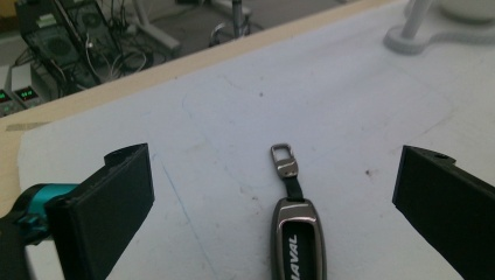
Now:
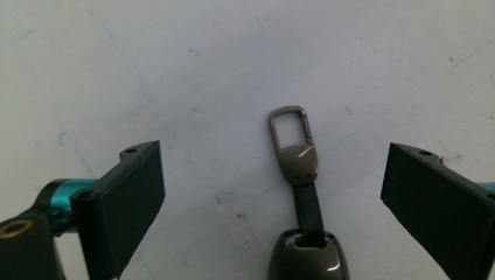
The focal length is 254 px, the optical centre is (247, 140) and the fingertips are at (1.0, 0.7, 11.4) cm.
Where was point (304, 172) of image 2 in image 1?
[290, 170]
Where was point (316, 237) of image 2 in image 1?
[299, 199]
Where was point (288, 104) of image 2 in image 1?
[281, 142]
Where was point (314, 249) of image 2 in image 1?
[298, 203]
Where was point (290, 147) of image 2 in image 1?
[283, 159]
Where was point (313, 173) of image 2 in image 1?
[296, 171]
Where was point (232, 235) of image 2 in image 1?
[249, 209]
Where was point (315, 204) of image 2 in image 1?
[298, 186]
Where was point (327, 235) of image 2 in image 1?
[305, 199]
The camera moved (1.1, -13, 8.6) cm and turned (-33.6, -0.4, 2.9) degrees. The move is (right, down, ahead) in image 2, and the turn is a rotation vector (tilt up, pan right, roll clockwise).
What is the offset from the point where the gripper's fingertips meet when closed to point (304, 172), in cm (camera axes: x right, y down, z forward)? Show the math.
Match in image 1: (290, 170)
Lens distortion: small
Without the rotation = (290, 170) rotated by (33.6, 0.4, -2.9) degrees = (294, 9)
Parallax in y = 9 - 172 = -163 px
Pixels from centre = 9 - 140 = -131 px
Depth = (focal length * move down - pixels from centre * move ahead) / parallax = (254 * (-13) - (-131) * 8.6) / (-163) = (-3302 - (-1126.6)) / (-163) = -2175.4 / (-163) = 13.3 cm
Right of the camera = (x - centre x) * depth / focal length = (304 - 247) * 13.3 / 254 = 3.0 cm
Down from the camera = (y - centre y) * depth / focal length = (172 - 140) * 13.3 / 254 = 1.7 cm
Offset = (right, down, depth) - fingertips = (3.0, 1.7, 13.3) - (1.0, 0.7, 11.4) = (2.0, 1.0, 1.9) cm
Between the fingers? no
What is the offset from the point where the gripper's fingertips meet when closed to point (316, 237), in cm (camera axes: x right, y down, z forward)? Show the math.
Match in image 1: (299, 199)
Lens distortion: small
Without the rotation = (299, 199) rotated by (33.6, 0.4, -2.9) degrees = (302, 42)
Parallax in y = 42 - 237 = -195 px
Pixels from centre = 42 - 140 = -98 px
Depth = (focal length * move down - pixels from centre * move ahead) / parallax = (254 * (-13) - (-98) * 8.6) / (-195) = (-3302 - (-842.8)) / (-195) = -2459.2 / (-195) = 12.6 cm
Right of the camera = (x - centre x) * depth / focal length = (316 - 247) * 12.6 / 254 = 3.4 cm
Down from the camera = (y - centre y) * depth / focal length = (237 - 140) * 12.6 / 254 = 4.8 cm
Offset = (right, down, depth) - fingertips = (3.4, 4.8, 12.6) - (1.0, 0.7, 11.4) = (2.4, 4.1, 1.2) cm
Between the fingers? no
